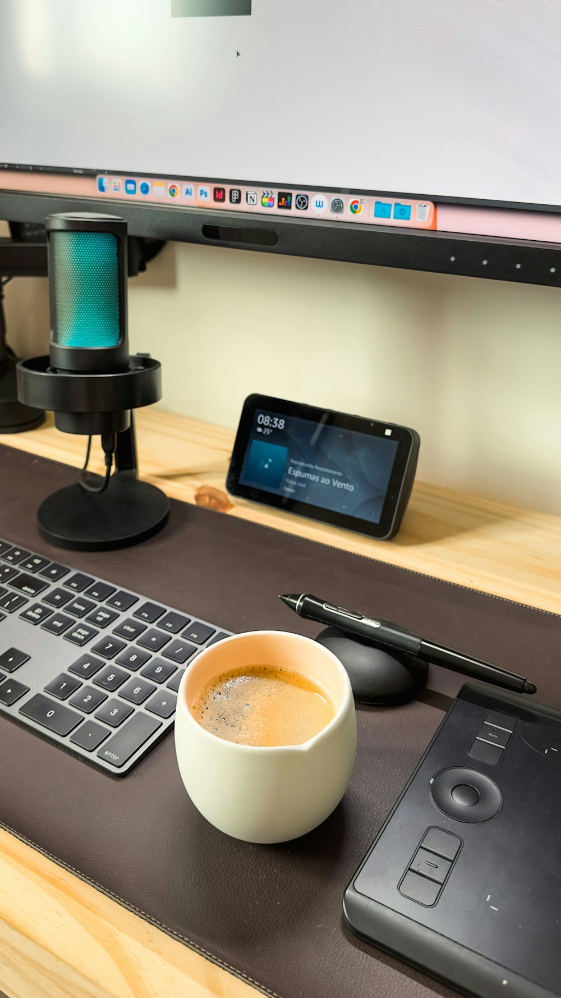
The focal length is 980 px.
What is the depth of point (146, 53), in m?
0.683
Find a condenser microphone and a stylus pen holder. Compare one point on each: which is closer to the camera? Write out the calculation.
Condenser microphone: pixel (93, 385), depth ≈ 62.8 cm
Stylus pen holder: pixel (376, 669), depth ≈ 52.4 cm
Comparison: 52.4 < 62.8
Answer: stylus pen holder
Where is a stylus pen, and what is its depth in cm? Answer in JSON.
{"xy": [402, 641], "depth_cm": 51.9}
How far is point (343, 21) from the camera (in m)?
0.596
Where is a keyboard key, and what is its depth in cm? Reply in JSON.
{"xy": [128, 738], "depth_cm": 48.9}
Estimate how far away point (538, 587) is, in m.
0.639
